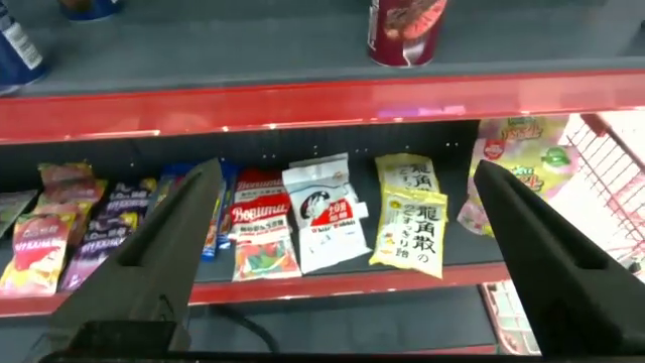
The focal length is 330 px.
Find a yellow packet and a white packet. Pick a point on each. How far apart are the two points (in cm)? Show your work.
Yellow packet: pixel (413, 221), depth ~ 66.2 cm
White packet: pixel (316, 183), depth ~ 69.2 cm
Offset across the image ~ 20.7 cm
Depth offset = 69.2 - 66.2 = 3.0 cm
Distance = sqrt(offset across the image**2 + depth offset**2) = sqrt(20.7**2 + 3.0**2) = 20.9 cm
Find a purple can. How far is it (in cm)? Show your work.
Location: (404, 19)
Edges: (369, 33), (437, 33)
Size in the image = 437 - 369 = 68 px
True size ~ 5.9 cm
Depth = focal length * true size / size in the image = 330 * 5.9 / 68 = 28.6 cm
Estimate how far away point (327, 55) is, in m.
0.33
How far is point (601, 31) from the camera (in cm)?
35.3
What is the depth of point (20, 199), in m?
0.76
